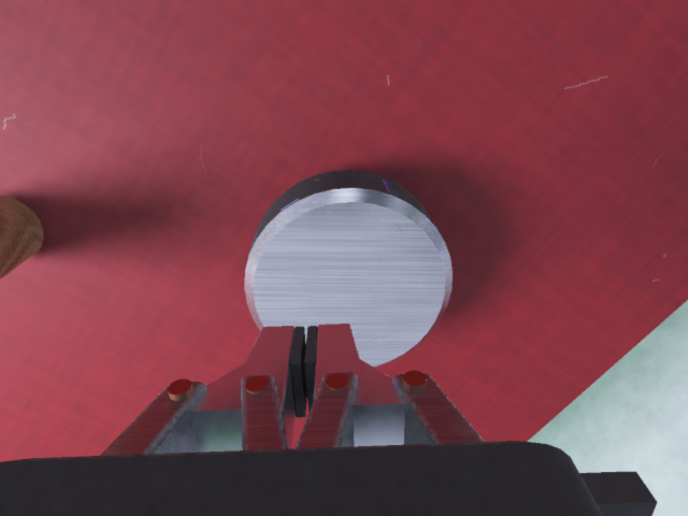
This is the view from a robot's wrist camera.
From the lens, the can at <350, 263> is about 177 millimetres away.
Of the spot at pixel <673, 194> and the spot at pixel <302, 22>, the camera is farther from the spot at pixel <673, 194>.
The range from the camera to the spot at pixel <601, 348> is 246 millimetres.
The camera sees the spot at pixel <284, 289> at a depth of 180 millimetres.
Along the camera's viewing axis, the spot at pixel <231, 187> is 197 millimetres out.
